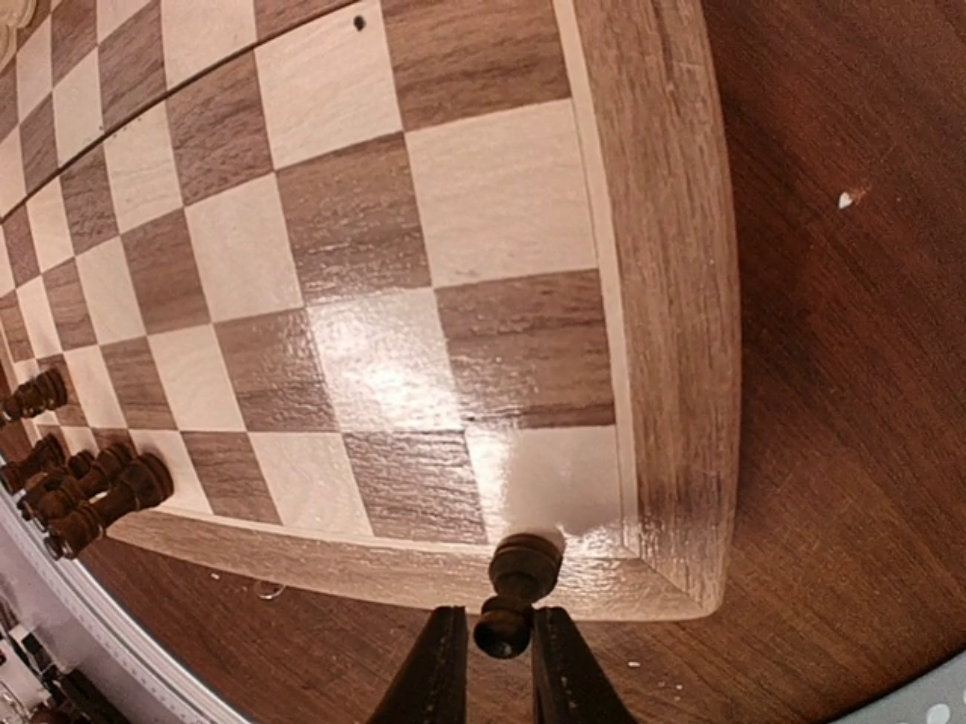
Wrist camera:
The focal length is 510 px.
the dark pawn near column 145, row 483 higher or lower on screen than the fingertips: higher
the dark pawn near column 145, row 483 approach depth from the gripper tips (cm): 4.4
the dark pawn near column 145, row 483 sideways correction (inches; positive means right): -4.4
